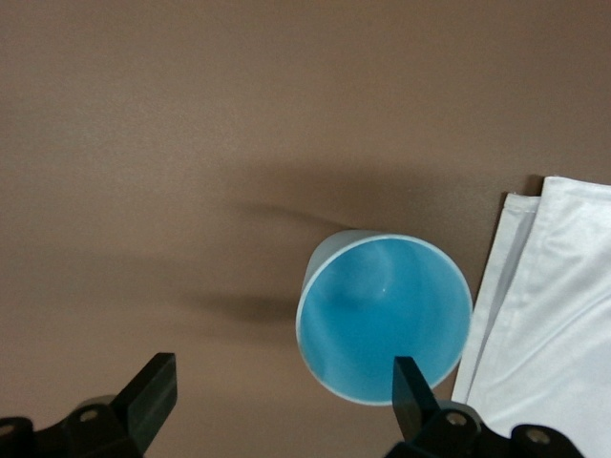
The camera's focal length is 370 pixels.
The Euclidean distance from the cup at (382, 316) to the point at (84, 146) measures 204 millimeters.
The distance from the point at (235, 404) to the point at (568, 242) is 246 millimeters.
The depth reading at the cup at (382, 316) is 225 millimeters.
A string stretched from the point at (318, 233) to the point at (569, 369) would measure 204 millimeters.
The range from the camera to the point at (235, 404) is 248 millimeters.
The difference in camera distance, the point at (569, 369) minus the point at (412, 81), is 35 millimeters.
